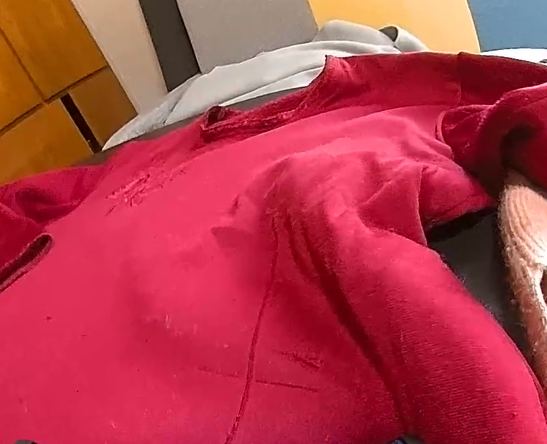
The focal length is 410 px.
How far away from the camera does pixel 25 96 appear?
1.14 metres

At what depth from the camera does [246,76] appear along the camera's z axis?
0.83 m

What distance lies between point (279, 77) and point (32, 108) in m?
0.89

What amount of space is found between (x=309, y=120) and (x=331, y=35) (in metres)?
0.62

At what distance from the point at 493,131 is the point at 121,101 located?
1.61 meters

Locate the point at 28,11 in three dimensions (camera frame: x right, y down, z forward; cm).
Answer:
(-83.8, -86.0, 115.6)

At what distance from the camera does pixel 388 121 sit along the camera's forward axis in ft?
0.88

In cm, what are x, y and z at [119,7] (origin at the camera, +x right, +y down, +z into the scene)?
(-54.0, -87.6, 133.2)

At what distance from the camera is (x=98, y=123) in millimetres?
1411

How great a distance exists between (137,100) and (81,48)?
0.34m

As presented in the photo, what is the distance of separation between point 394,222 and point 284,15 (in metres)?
0.91

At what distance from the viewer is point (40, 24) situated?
1202mm

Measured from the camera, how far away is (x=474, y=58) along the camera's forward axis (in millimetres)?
272

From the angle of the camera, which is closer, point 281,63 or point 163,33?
point 281,63

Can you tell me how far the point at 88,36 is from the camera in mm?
1408

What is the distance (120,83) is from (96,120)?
242 mm

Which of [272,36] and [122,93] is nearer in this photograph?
[272,36]

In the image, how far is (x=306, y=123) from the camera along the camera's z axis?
0.33 m

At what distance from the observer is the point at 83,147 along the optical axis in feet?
4.38

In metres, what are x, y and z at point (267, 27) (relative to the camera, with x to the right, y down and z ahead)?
(0.002, -0.499, 0.937)

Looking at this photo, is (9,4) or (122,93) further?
(122,93)
